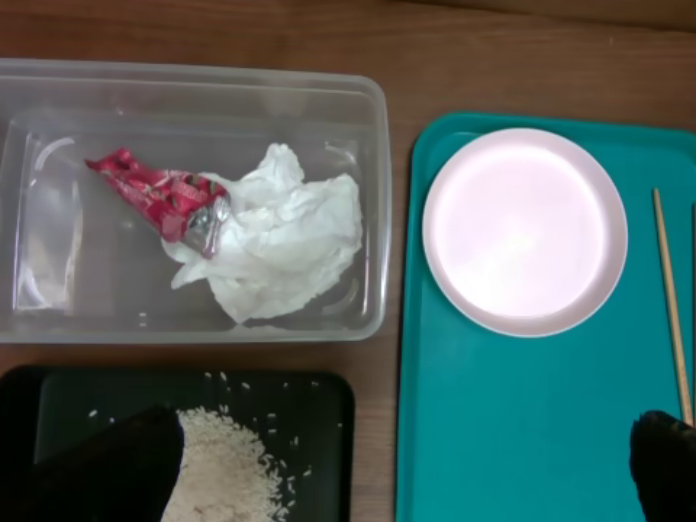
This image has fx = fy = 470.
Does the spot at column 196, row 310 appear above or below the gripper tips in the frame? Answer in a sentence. In the frame, the spot at column 196, row 310 is above the gripper tips.
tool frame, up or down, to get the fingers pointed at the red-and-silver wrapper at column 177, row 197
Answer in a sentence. For pointing at the red-and-silver wrapper at column 177, row 197, the required vertical shift in the gripper's own frame is down.
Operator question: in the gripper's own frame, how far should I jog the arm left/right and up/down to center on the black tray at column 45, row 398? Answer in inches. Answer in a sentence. In the gripper frame, pointing the fingers straight at the black tray at column 45, row 398 calls for a shift of 11.8 in left and 7.8 in down.
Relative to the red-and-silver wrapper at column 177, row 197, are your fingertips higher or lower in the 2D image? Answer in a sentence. In the 2D image, the fingertips appear lower than the red-and-silver wrapper at column 177, row 197.
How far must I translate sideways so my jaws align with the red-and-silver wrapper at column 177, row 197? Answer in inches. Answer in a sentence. The lateral shift required before the jaws line up with the red-and-silver wrapper at column 177, row 197 is 6.9 in left.
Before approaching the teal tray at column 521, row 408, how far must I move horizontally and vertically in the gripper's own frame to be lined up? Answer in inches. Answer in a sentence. To line the gripper up with the teal tray at column 521, row 408 in its own frame, it should move 4.0 in right and 9.1 in down.
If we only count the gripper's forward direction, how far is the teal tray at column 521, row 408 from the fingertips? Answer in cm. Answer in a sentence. Counting only the direction the gripper points, the teal tray at column 521, row 408 is ahead of the jaw tips by 25.1 cm.
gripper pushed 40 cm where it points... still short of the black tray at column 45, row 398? no
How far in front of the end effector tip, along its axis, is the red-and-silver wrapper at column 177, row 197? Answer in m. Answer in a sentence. In the gripper's forward direction, the gap from the tips to the red-and-silver wrapper at column 177, row 197 measures 0.271 m.
